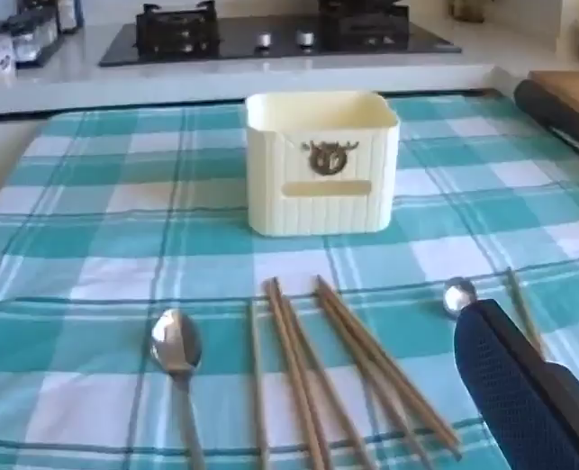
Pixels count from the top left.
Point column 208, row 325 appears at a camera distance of 489 millimetres.
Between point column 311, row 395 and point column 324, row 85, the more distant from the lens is point column 324, row 85.
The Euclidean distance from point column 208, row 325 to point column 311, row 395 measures 120 millimetres.
